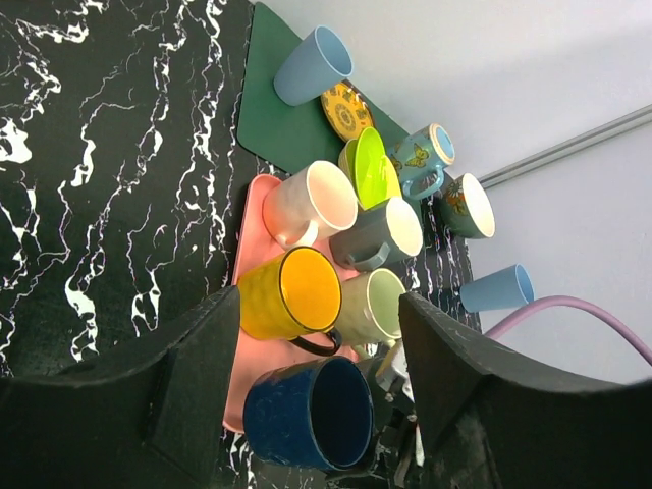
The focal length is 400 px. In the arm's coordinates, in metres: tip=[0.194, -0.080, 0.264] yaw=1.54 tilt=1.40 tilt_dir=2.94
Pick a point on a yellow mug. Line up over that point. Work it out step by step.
Yellow mug: pixel (295, 275)
Going straight down, the gripper lands at: (92, 373)
Offset right in the image: about 0.155 m
Offset up in the image: about 0.114 m
Image right, in the arm's axes = (cos(yaw), sin(yaw)) = (cos(1.54), sin(1.54)) = (0.031, 1.000)
Image up, in the arm's axes = (-sin(yaw), cos(yaw)) = (-1.000, 0.031)
Move = offset right * image right + offset up * image up = 0.155 * (0.031, 1.000) + 0.114 * (-1.000, 0.031) = (-0.109, 0.159) m
New position = tip + move = (0.194, -0.080) + (-0.109, 0.159) = (0.085, 0.079) m
Distance to move = sqrt((-0.109)^2 + 0.159^2) = 0.193 m
Lined up before the move (within 0.02 m)? 0.193 >= 0.02, so no
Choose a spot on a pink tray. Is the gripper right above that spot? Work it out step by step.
Pink tray: pixel (259, 357)
Going straight down, the gripper lands at: (92, 373)
Offset right in the image: about 0.160 m
Offset up in the image: about 0.037 m
Image right, in the arm's axes = (cos(yaw), sin(yaw)) = (cos(1.54), sin(1.54)) = (0.031, 1.000)
Image up, in the arm's axes = (-sin(yaw), cos(yaw)) = (-1.000, 0.031)
Move = offset right * image right + offset up * image up = 0.160 * (0.031, 1.000) + 0.037 * (-1.000, 0.031) = (-0.032, 0.161) m
New position = tip + move = (0.194, -0.080) + (-0.032, 0.161) = (0.162, 0.081) m
Distance to move = sqrt((-0.032)^2 + 0.161^2) = 0.164 m
Lined up (within 0.02 m)? 0.164 >= 0.02, so no
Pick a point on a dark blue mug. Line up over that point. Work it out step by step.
Dark blue mug: pixel (309, 412)
Going straight down, the gripper lands at: (92, 373)
Offset right in the image: about 0.119 m
Offset up in the image: about -0.026 m
Image right, in the arm's axes = (cos(yaw), sin(yaw)) = (cos(1.54), sin(1.54)) = (0.031, 1.000)
Image up, in the arm's axes = (-sin(yaw), cos(yaw)) = (-1.000, 0.031)
Move = offset right * image right + offset up * image up = 0.119 * (0.031, 1.000) + (-0.026) * (-1.000, 0.031) = (0.030, 0.118) m
New position = tip + move = (0.194, -0.080) + (0.030, 0.118) = (0.224, 0.038) m
Distance to move = sqrt(0.030^2 + 0.118^2) = 0.122 m
Lined up before the move (within 0.02 m)? 0.122 >= 0.02, so no
